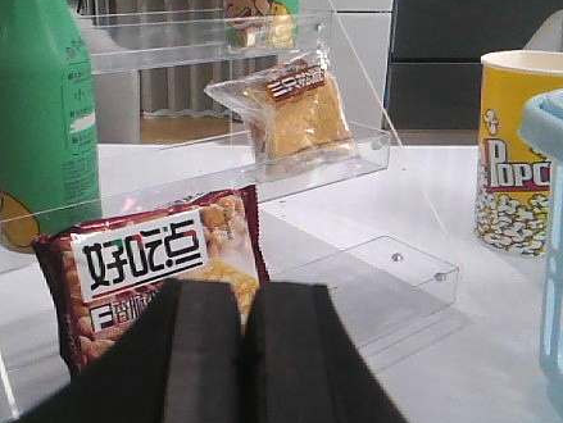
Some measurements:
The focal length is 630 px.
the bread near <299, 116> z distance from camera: 19.1 inches
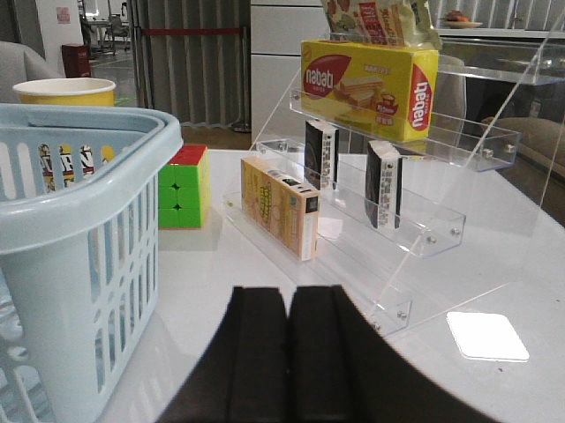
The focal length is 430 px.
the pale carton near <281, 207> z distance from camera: 20.3 inches
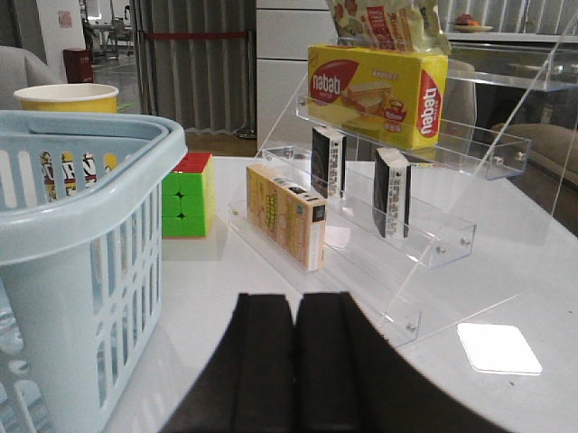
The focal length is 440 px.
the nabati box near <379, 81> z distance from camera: 18.6 inches
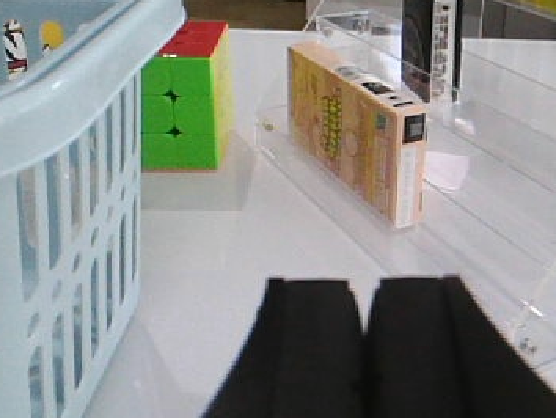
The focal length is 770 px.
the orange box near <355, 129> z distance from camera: 20.2 inches
